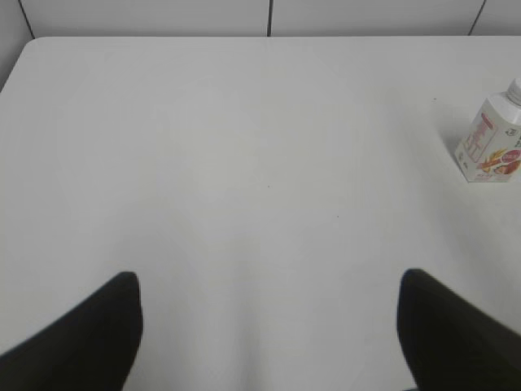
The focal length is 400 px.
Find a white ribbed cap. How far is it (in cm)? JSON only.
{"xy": [514, 90], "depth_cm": 38.5}
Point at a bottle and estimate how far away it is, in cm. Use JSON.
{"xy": [489, 154], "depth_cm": 40.2}
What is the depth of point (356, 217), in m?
0.40
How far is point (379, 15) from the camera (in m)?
0.66
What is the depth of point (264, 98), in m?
0.53
